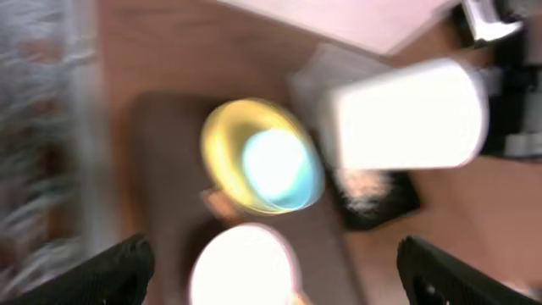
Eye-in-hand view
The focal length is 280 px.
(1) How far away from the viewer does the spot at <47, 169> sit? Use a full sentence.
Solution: In camera coordinates, the spot at <47, 169> has a depth of 0.256 m.
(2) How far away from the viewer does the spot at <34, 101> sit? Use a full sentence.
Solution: In camera coordinates, the spot at <34, 101> has a depth of 0.273 m.
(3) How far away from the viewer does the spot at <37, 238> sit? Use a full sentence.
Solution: In camera coordinates, the spot at <37, 238> has a depth of 0.231 m.
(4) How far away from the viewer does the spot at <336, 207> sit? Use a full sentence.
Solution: In camera coordinates, the spot at <336, 207> has a depth of 0.478 m.
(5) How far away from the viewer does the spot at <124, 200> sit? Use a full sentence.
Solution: In camera coordinates, the spot at <124, 200> has a depth of 0.289 m.
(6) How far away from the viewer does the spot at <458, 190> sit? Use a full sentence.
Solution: In camera coordinates, the spot at <458, 190> has a depth of 0.838 m.
